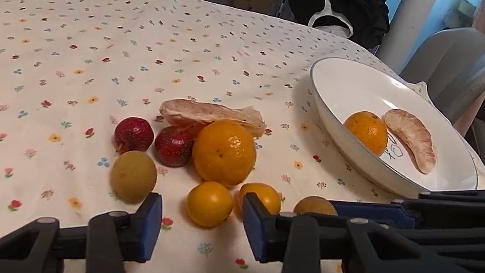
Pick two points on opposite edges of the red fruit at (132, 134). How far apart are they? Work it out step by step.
Actual size ~ 2.5 cm
Edges: (113, 136), (153, 133)
Apparent size = sqrt((153 - 113)**2 + (136 - 133)**2) = 40 px
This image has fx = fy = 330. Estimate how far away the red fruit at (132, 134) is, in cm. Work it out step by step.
Distance = focal length * actual size / apparent size = 330 * 2.5 / 40 = 20.6 cm
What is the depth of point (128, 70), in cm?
27.9
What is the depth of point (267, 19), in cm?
50.5
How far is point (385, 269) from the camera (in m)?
0.060
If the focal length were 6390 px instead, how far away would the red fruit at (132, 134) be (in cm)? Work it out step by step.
Distance = focal length * actual size / apparent size = 6390 * 2.5 / 40 = 399.4 cm
